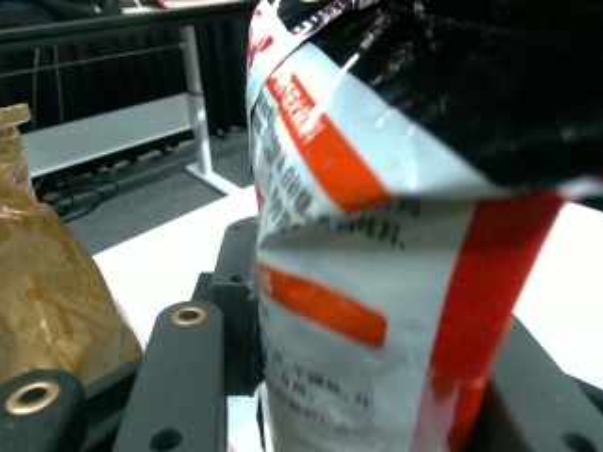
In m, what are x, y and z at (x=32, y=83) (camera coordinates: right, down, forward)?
(-0.965, -0.511, 1.404)

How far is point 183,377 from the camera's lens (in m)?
0.059

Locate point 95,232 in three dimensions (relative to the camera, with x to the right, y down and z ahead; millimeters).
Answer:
(-775, 25, 1488)

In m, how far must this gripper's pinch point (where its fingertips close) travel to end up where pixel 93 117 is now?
1.580

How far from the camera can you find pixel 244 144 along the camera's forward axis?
2.128 m

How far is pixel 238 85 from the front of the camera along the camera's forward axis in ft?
7.023

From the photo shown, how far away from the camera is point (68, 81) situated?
147.7cm

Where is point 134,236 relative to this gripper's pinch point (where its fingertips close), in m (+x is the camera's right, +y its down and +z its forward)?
(-0.619, 0.031, 1.361)

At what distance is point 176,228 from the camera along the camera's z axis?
39.6cm

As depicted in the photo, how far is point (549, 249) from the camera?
0.336m

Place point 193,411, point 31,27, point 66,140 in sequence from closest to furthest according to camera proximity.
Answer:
point 193,411
point 31,27
point 66,140

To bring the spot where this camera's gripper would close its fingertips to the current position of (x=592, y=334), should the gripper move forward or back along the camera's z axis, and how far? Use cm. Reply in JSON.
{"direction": "forward", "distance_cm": 15.2}

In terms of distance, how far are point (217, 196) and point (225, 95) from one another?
699mm

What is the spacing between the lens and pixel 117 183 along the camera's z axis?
1783 mm

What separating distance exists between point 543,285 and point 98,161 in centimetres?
191.6

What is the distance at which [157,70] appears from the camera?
166.5 cm

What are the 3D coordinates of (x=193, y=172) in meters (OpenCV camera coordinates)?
(-0.496, -0.245, 1.841)

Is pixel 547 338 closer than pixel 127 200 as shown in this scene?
Yes

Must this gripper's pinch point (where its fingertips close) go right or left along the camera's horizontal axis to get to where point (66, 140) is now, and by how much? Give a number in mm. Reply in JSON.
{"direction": "left", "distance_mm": 839}

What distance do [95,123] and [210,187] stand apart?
519 millimetres

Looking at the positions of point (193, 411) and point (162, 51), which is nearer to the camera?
point (193, 411)

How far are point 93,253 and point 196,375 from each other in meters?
1.512

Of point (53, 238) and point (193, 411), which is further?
point (53, 238)

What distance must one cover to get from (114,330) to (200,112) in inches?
65.63

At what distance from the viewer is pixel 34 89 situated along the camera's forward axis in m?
1.414

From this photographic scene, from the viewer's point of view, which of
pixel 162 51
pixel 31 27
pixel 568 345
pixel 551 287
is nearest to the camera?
pixel 568 345
